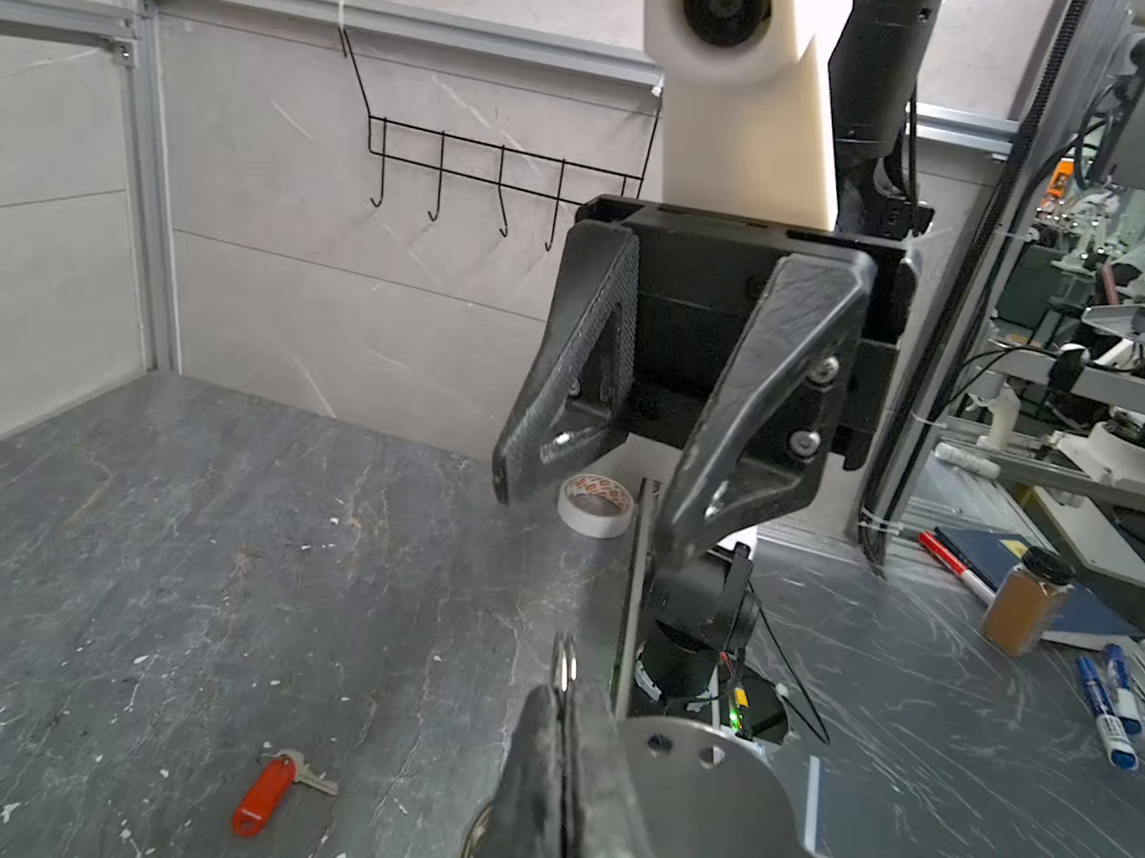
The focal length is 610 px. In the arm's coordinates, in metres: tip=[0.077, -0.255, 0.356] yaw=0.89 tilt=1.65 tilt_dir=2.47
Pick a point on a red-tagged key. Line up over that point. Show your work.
Red-tagged key: at (265, 793)
Spot straight below the gripper: below the image
Gap right in the image: about -0.149 m
Gap up in the image: about 0.210 m
Image right, in the arm's axes = (cos(yaw), sin(yaw)) = (cos(0.89), sin(0.89)) = (0.629, 0.777)
Image up, in the arm's axes = (-sin(yaw), cos(yaw)) = (-0.777, 0.629)
Move = gap right * image right + gap up * image up = -0.149 * (0.629, 0.777) + 0.210 * (-0.777, 0.629) = (-0.257, 0.016) m
Target = tip + move = (0.077, -0.255) + (-0.257, 0.016) = (-0.180, -0.239) m
Distance to move = sqrt((-0.257)^2 + 0.016^2) = 0.257 m
Lined up to begin with (within 0.02 m)? 0.257 >= 0.02, so no
